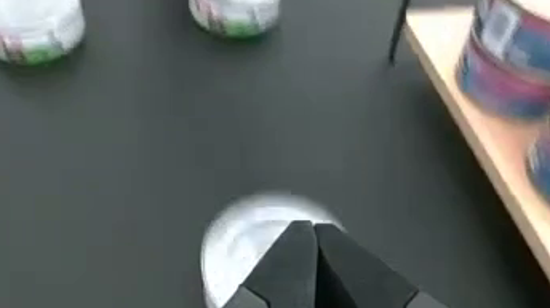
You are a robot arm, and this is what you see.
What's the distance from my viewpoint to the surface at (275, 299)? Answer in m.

About 0.071m

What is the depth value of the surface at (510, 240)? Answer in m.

About 0.349m

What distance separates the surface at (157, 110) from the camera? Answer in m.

About 0.397m

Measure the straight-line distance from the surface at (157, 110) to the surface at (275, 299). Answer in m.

About 0.342m

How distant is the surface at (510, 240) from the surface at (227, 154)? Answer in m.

About 0.204m

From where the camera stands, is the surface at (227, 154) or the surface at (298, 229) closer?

The surface at (298, 229)

